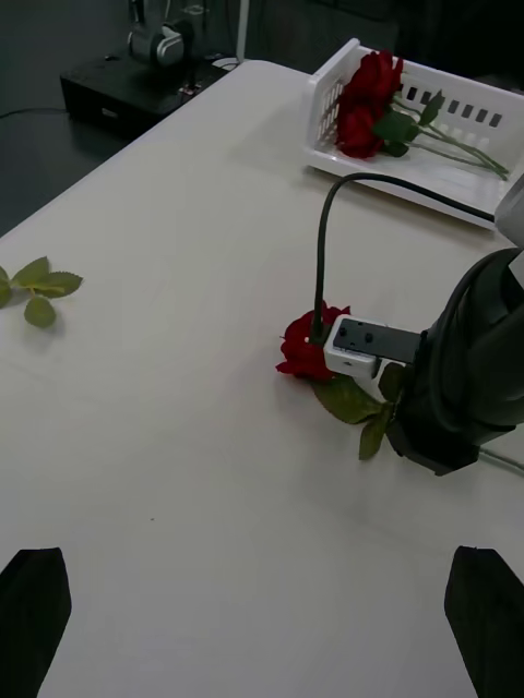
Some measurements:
Q1. Suppose a detector swapped the horizontal pixel positions of the red flower at x=368, y=95 and the serrated leaf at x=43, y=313, with x growing rightward. Would the x-value it gives the red flower at x=368, y=95 be too small or too large?
A1. Too small.

Q2. If the two objects were slid sideways until they lined up along the camera's line of sight, which would block the other from view, the serrated leaf or the red flower at x=368, y=95?
A2. The serrated leaf.

Q3. Scanning sideways across the image, starting from which edge, right or left, would the serrated leaf turn up sooner?
A3. Left.

Q4. Would an on-camera flash light the red flower at x=368, y=95 less strongly than the serrated leaf?
A4. Yes.

Q5. If the image is read out row by row starting from the top, is the serrated leaf reached before the red flower at x=368, y=95?
A5. No.

